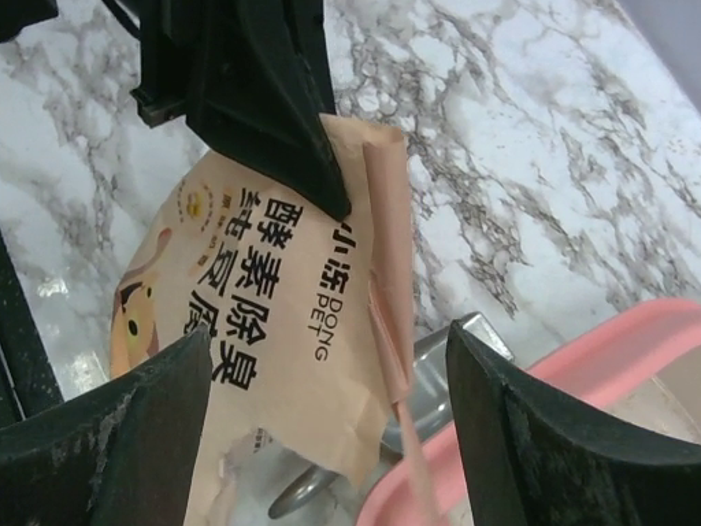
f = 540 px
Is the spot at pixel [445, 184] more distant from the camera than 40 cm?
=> yes
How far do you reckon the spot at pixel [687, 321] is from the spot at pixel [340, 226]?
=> About 27.6 cm, straight-line.
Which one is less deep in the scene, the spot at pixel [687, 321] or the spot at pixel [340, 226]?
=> The spot at pixel [340, 226] is in front.
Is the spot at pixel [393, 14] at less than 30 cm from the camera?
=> no
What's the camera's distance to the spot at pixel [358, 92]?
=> About 55.1 cm.
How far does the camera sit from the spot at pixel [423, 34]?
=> Estimated at 58.6 cm.
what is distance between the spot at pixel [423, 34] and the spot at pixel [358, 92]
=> Just about 10.9 cm.
